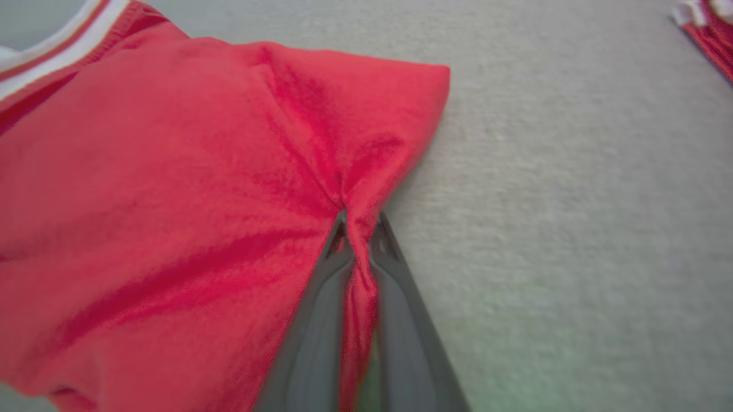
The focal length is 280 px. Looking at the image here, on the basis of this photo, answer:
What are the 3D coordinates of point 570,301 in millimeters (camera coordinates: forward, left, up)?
(78, -58, -28)

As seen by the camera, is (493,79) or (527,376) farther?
(493,79)

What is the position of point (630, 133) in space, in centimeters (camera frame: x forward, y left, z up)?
(10.4, -10.1, 2.7)

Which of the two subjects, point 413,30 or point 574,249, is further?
point 413,30

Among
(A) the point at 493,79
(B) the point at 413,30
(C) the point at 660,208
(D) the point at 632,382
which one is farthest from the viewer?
(B) the point at 413,30

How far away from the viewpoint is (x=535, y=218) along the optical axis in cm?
9.1

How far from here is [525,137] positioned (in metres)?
0.107

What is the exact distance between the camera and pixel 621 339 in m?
0.072

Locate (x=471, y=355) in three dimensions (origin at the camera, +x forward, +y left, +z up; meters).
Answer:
(0.074, -0.028, -0.040)

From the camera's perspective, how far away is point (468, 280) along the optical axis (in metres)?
0.084

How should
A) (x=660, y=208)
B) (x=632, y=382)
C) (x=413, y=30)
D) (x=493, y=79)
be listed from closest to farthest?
(x=632, y=382) → (x=660, y=208) → (x=493, y=79) → (x=413, y=30)

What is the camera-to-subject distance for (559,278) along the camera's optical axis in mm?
81

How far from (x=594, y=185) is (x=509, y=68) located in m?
0.068

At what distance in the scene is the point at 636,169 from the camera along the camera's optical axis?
96 millimetres

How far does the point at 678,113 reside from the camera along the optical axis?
0.106m

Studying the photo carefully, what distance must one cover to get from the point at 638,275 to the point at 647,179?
3.7 cm

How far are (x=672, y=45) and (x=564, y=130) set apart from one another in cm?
9.5

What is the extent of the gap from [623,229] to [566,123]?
1.81 inches

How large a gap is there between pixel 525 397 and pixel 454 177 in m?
0.067

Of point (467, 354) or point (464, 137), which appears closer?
point (467, 354)

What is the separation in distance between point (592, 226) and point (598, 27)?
0.127m

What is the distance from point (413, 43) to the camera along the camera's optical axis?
15.1 cm

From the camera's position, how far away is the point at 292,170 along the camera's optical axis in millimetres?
102
